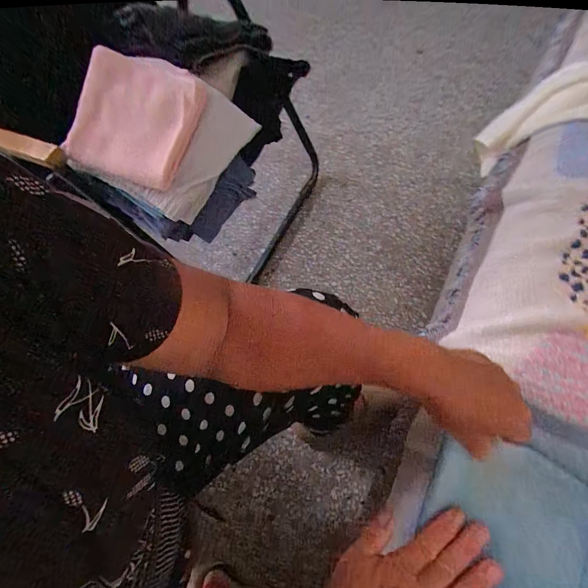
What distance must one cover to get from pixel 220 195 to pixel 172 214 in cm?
10.6

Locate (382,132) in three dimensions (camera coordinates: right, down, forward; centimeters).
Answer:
(27.7, -50.2, 105.7)

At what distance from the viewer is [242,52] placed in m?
0.619

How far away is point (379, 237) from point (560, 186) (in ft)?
1.683

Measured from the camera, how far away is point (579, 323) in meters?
0.356

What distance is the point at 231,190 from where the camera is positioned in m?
0.588

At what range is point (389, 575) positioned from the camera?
0.950 ft

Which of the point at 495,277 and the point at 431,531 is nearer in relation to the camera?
the point at 431,531

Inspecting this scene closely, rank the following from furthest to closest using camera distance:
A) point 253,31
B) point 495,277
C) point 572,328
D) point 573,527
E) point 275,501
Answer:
point 275,501 > point 253,31 > point 495,277 > point 572,328 > point 573,527

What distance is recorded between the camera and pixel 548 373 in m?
0.349

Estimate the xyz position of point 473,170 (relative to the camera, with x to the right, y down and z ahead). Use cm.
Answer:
(49.6, -34.2, 93.6)

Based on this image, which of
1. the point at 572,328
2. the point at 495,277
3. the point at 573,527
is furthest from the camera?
the point at 495,277

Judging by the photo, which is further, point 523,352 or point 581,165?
point 581,165

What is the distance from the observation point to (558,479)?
29.7cm

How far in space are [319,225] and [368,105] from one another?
39.2 cm

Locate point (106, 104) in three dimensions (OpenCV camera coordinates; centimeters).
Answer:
(-27.5, -27.8, 49.9)

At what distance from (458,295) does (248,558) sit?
63.5 cm

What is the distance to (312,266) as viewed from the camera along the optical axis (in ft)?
3.059

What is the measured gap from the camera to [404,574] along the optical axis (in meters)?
0.290

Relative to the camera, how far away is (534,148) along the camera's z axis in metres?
0.486

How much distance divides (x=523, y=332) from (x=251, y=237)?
730mm

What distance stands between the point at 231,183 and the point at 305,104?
64.8 centimetres

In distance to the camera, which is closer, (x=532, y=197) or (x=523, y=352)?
(x=523, y=352)
